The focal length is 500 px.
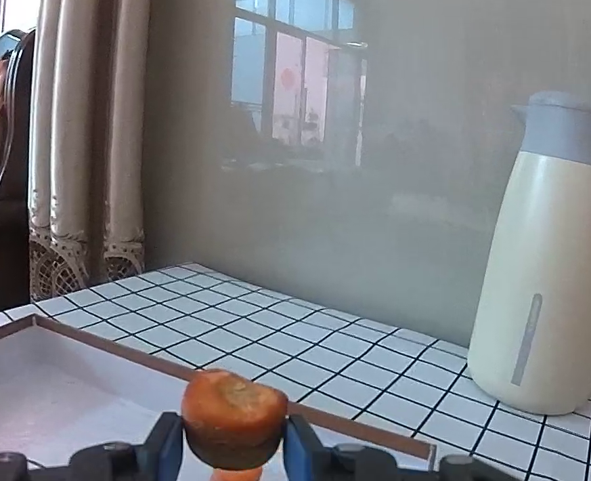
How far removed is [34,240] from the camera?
0.732 metres

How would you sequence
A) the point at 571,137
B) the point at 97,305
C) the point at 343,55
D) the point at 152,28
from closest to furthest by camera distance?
1. the point at 571,137
2. the point at 97,305
3. the point at 343,55
4. the point at 152,28

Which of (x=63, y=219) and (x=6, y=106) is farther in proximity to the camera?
(x=6, y=106)

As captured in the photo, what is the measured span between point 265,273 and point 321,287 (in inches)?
3.47

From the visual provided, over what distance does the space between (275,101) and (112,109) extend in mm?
245

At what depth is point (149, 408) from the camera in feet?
1.124

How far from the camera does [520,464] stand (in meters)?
0.322

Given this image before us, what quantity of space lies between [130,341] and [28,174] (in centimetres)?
49.1

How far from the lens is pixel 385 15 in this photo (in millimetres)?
554

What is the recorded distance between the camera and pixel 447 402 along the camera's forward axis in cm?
40.8

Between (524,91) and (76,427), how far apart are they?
0.518 m

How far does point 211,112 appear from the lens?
28.07 inches

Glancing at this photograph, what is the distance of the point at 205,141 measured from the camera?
72.3 centimetres

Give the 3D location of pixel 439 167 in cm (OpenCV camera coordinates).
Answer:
(16.0, -8.3, 54.4)

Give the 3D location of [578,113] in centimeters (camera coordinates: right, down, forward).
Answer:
(23.3, -11.0, 35.9)

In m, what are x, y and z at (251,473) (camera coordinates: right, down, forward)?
(-0.022, 0.126, 0.254)

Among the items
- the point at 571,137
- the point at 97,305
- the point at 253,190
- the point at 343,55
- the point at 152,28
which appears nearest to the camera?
the point at 571,137

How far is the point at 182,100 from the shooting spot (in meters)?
0.740

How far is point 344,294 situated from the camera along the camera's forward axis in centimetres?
62.4

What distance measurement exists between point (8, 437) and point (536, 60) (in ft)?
1.918

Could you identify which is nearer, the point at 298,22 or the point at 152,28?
the point at 298,22

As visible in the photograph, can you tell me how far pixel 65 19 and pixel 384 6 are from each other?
0.452 meters

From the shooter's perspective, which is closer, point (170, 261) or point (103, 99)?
point (103, 99)
